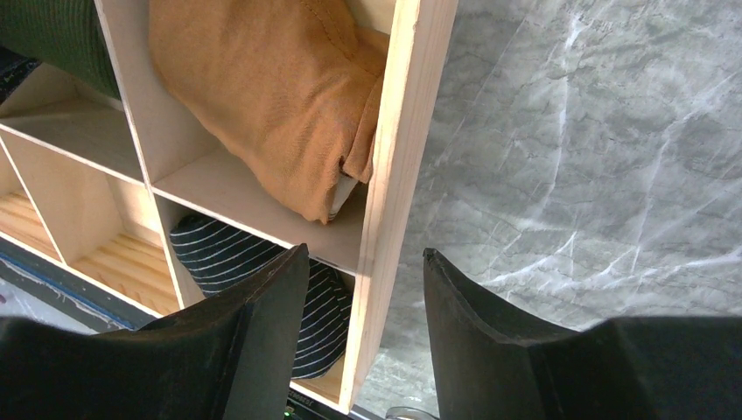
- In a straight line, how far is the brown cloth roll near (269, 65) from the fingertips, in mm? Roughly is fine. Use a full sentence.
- The gap from the gripper tips to the brown cloth roll near (269, 65) is around 76 millimeters.
